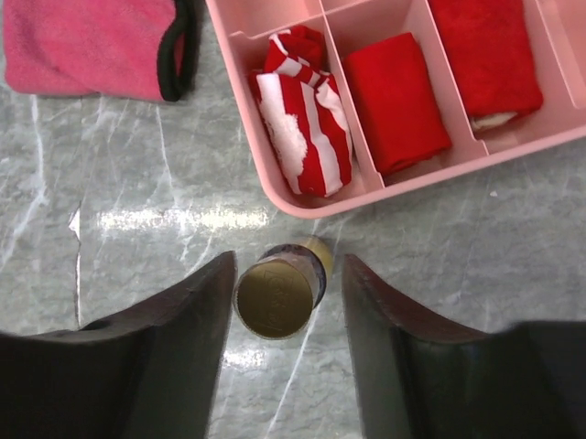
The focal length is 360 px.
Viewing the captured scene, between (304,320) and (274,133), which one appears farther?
(274,133)

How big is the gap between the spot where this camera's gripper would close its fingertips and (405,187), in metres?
0.08

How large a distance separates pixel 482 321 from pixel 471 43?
0.19 metres

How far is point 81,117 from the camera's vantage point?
0.984 ft

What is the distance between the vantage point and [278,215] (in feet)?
0.93

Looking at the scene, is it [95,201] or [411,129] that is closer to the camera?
[411,129]

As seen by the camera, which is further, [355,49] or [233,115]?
[233,115]

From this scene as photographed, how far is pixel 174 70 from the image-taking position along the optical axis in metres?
0.27

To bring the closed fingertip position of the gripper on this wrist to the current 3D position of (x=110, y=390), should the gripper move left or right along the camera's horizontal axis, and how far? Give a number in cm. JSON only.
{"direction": "left", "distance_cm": 2.5}

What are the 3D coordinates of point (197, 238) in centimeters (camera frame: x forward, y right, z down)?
(28.8, -8.2, 1.6)

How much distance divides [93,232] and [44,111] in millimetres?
114

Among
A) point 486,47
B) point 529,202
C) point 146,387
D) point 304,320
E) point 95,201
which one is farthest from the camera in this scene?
point 95,201

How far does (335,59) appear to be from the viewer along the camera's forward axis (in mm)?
220

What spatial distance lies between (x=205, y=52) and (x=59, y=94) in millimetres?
125

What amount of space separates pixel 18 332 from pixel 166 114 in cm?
22.1

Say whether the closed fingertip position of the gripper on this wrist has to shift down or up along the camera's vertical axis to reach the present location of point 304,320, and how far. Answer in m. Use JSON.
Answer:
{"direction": "down", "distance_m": 0.018}

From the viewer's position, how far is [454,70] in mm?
214

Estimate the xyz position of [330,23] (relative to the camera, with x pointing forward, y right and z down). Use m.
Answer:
(0.220, 0.019, -0.120)

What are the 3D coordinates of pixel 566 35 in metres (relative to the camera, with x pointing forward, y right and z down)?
(0.258, 0.192, -0.132)

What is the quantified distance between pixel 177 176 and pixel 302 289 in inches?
7.90

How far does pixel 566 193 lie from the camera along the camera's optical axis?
265mm

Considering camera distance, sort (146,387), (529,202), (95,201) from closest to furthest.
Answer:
(146,387) < (529,202) < (95,201)

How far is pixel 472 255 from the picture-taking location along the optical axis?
0.27 meters

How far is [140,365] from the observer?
0.202 ft

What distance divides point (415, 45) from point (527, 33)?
0.07 m

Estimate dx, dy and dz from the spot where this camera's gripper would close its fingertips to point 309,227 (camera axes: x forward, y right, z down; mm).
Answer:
(131, 13, -11)

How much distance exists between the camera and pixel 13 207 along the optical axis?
303 mm
